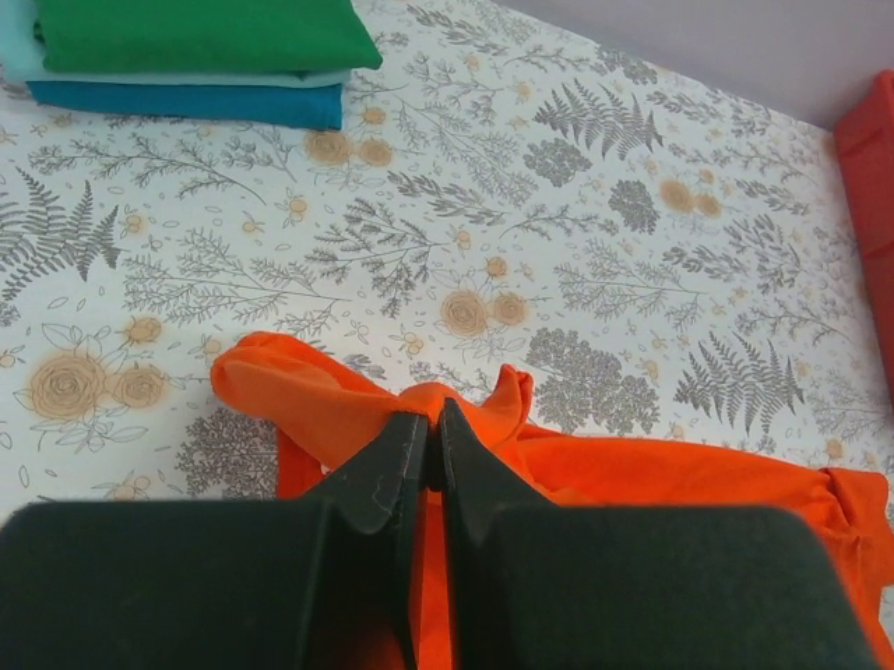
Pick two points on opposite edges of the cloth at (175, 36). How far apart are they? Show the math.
Physical span ~ 21.5 cm
Opposite edges: (42, 36), (369, 36)
Span in the image = 369 - 42 = 327 px
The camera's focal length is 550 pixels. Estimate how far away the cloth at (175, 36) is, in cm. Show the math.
Depth = focal length * physical span / span in the image = 550 * 21.5 / 327 = 36.2 cm
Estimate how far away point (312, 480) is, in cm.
35.9
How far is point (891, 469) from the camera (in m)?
0.533
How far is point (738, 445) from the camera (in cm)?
48.5
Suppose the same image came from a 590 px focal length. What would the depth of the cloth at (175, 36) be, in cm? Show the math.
Depth = focal length * physical span / span in the image = 590 * 21.5 / 327 = 38.8 cm
